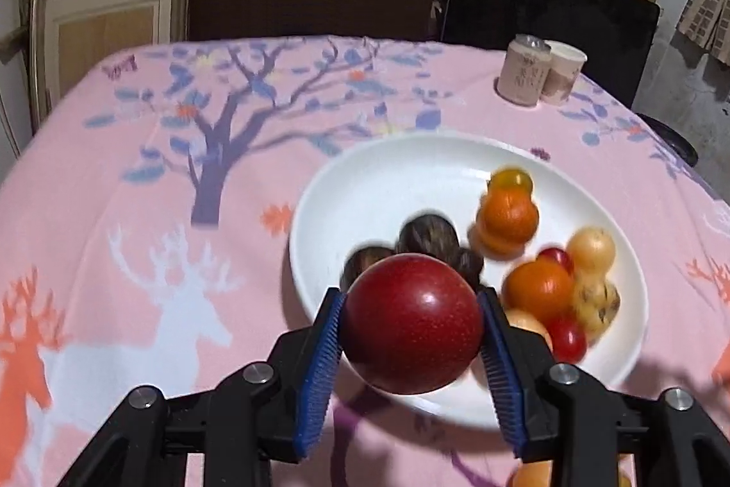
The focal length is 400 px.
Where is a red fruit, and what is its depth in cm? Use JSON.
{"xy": [413, 319], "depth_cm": 9.5}
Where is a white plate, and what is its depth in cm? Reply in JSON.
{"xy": [359, 200], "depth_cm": 29.9}
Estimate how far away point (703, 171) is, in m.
1.33
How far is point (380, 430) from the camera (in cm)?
18.5
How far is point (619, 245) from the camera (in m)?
0.29
